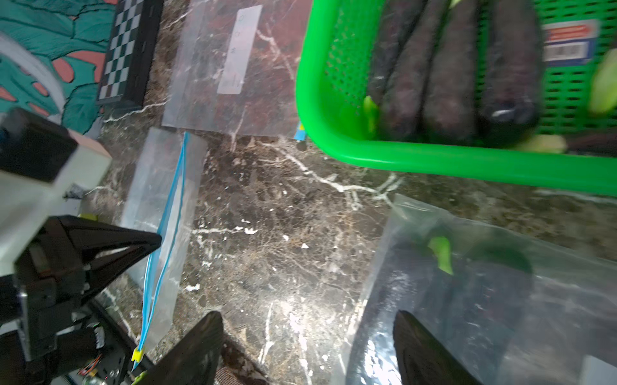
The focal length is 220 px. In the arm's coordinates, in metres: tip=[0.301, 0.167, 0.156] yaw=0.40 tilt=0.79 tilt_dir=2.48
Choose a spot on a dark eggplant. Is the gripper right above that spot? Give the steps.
Dark eggplant: pixel (448, 111)
Spot straight below the gripper: (368, 278)
Offset right in the image ~ 0.078 m
Offset up in the image ~ 0.127 m
Image right, in the arm's axes = (cos(yaw), sin(yaw)) = (cos(0.40), sin(0.40)) = (0.921, 0.389)
Image up, in the arm's axes = (-sin(yaw), cos(yaw)) = (-0.389, 0.921)
Move = offset right * image right + offset up * image up = 0.078 * (0.921, 0.389) + 0.127 * (-0.389, 0.921) = (0.022, 0.147) m
Target = tip + move = (0.301, 0.167) + (0.022, 0.147) = (0.323, 0.314) m
Length of the move = sqrt(0.022**2 + 0.147**2) = 0.149 m
Lined up (within 0.02 m)? 0.149 >= 0.02, so no
